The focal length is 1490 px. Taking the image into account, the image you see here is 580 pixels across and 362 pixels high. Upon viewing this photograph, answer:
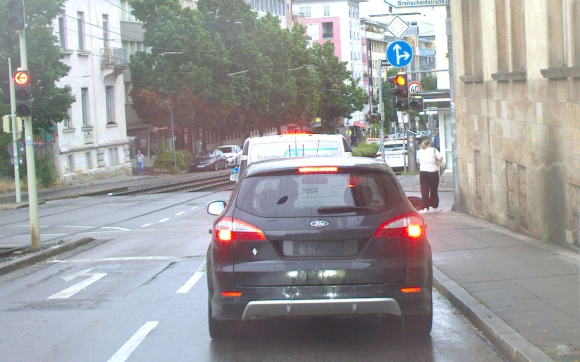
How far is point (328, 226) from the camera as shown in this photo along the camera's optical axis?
11136 millimetres

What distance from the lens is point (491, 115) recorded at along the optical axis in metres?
28.0

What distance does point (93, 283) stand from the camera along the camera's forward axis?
18.0 m

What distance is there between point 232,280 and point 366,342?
112cm

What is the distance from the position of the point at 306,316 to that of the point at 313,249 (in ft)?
2.98

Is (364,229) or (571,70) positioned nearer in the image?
(364,229)

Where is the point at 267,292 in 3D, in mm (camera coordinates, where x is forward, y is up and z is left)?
(11090, -827, 165)

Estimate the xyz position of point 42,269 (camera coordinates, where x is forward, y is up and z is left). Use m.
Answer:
(20.79, -1.22, 3.43)

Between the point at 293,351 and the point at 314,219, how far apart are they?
3.37ft

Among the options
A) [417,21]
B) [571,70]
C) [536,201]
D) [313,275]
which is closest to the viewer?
[313,275]

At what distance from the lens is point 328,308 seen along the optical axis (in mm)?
11088

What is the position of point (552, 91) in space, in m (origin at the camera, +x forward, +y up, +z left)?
(20.51, 1.22, -3.63)

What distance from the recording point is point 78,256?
76.0ft

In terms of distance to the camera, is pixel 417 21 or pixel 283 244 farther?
pixel 417 21

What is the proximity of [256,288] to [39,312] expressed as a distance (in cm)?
439

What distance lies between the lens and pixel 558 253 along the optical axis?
18.1 m

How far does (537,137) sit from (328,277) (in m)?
11.9

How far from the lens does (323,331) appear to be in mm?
11343

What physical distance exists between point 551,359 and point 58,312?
6.40 metres

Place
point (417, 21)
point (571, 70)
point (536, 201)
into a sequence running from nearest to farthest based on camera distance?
point (571, 70), point (536, 201), point (417, 21)

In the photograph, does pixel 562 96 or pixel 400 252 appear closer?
pixel 400 252

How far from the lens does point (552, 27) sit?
66.8ft

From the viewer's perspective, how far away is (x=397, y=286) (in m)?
11.2
